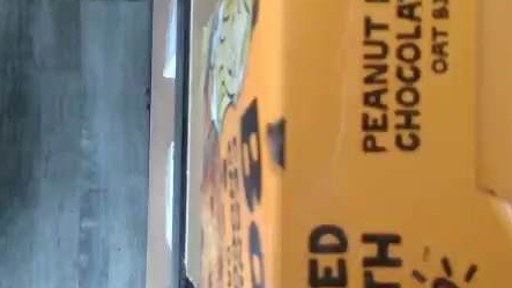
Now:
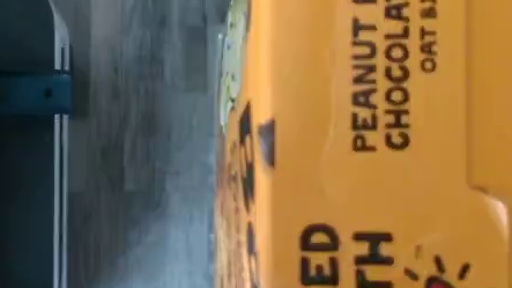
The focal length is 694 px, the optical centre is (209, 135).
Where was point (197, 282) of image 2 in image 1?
[66, 273]
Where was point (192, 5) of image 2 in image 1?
out of view
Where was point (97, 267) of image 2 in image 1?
out of view
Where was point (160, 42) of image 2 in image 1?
[28, 17]
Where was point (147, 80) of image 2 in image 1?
[14, 58]
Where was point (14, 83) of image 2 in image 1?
out of view
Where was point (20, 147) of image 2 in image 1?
out of view
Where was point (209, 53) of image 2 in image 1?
[82, 30]
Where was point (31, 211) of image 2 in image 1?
out of view
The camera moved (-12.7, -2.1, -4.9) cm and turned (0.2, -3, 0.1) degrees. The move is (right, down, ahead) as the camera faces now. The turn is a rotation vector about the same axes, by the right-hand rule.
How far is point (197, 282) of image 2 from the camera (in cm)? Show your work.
In image 1: (66, 273)
Lens distortion: small
Corrected for the turn = (66, 273) rotated by (-0.2, 3, -0.1) degrees = (104, 274)
Shift in x = 104 − 197 = -93 px
Pixels from centre = 104 − 209 = -105 px
Depth = (focal length × move right − pixels from centre × move ahead) / shift = (694 × (-12.7) − (-105) × (-4.9)) / (-93) = (-8813.8 − 514.5) / (-93) = -9328.3 / (-93) = 100.3 cm
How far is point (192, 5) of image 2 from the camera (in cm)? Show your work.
In image 1: out of view, so can't triangulate
Depth ≈ 103.2 cm
